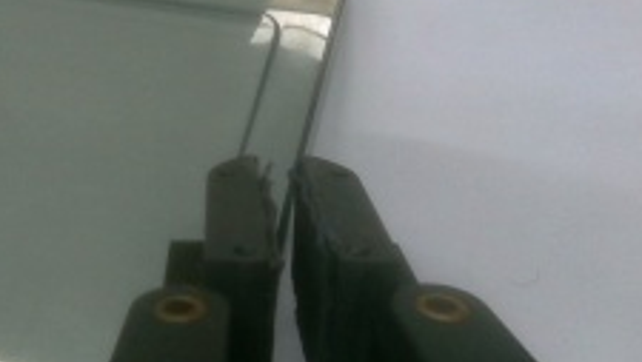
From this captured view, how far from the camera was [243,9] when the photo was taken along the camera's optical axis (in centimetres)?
13.8

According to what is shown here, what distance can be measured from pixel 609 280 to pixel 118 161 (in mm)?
97

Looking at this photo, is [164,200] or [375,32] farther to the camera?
[375,32]

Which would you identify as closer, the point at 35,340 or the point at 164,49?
the point at 35,340

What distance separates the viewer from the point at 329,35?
5.66 inches

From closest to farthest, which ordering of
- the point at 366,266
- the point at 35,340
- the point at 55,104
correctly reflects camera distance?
the point at 366,266 < the point at 35,340 < the point at 55,104

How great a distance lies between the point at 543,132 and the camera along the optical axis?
13.7cm

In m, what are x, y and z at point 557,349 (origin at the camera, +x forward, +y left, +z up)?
(0.124, -0.043, -0.031)

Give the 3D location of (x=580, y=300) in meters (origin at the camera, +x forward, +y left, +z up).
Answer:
(0.126, -0.048, -0.023)

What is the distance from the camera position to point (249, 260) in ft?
0.25

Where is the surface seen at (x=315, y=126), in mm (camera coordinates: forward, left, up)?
(130, 2, 11)

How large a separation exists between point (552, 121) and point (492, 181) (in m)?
0.02

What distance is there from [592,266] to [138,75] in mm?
99

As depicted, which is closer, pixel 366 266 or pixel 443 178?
pixel 366 266

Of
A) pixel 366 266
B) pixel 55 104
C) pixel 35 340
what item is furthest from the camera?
pixel 55 104

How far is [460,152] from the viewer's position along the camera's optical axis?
0.14 meters

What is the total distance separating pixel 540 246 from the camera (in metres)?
0.13

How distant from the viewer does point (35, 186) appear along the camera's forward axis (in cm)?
11.6

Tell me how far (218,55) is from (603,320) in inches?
3.59

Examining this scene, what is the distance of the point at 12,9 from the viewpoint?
14.1 centimetres

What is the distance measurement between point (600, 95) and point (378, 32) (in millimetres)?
48

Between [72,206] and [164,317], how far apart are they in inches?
2.24

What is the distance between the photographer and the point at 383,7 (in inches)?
5.78
